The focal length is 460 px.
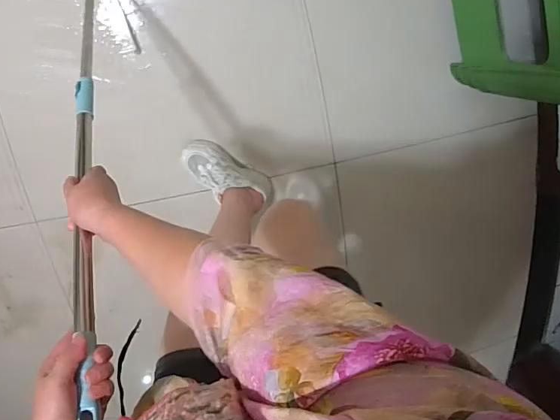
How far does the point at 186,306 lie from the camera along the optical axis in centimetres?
34.3

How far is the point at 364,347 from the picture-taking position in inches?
8.59

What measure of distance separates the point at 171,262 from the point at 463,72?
0.90m

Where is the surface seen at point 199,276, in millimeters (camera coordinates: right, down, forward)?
(-58, 50, 334)

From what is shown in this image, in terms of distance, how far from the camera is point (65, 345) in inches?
15.27

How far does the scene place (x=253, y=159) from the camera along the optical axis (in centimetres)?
110.0

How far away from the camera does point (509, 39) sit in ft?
3.53

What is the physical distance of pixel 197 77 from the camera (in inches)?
40.52

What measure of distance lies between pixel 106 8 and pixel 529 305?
158.0cm

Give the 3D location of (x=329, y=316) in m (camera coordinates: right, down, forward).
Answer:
(0.029, 0.060, 0.257)

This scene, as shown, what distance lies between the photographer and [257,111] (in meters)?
1.06

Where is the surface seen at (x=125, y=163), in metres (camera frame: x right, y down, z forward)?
(-0.353, -0.104, 1.007)

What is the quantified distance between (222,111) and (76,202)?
645 mm

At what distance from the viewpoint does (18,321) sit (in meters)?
1.23

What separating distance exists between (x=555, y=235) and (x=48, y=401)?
1460 mm

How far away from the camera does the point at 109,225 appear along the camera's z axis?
1.410ft
